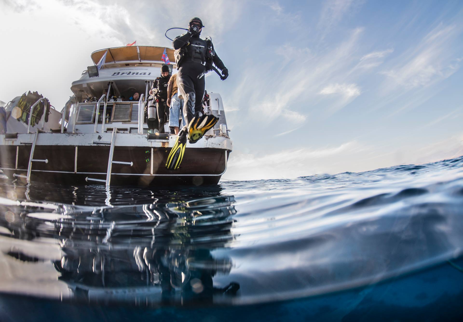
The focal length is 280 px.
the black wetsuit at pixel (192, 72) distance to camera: 475 cm
